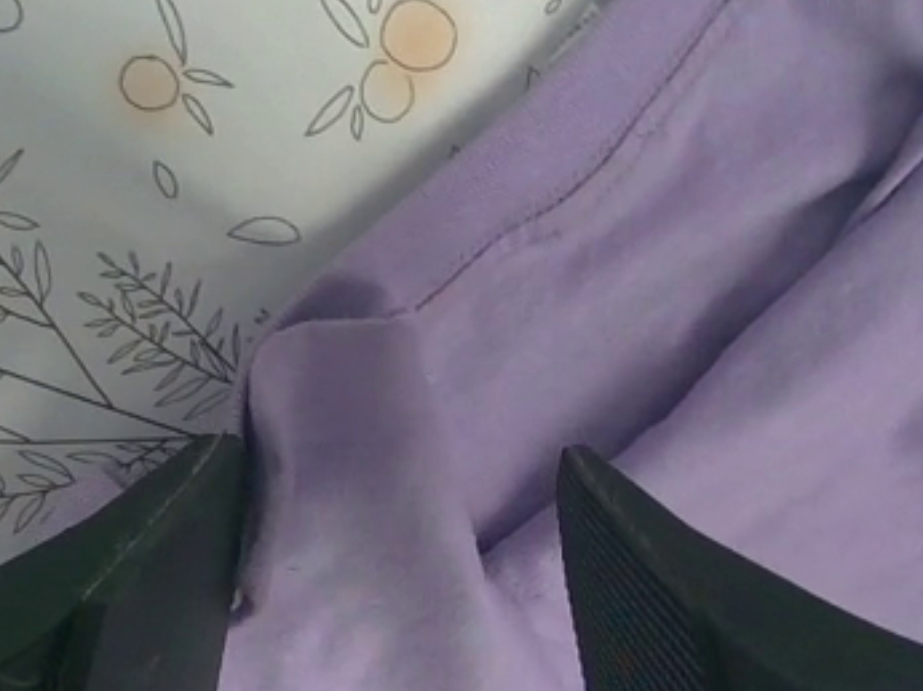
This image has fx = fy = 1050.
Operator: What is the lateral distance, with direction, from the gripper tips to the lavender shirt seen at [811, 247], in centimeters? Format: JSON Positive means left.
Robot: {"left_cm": -8.0}
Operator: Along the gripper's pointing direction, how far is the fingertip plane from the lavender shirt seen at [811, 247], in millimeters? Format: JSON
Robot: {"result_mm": 62}
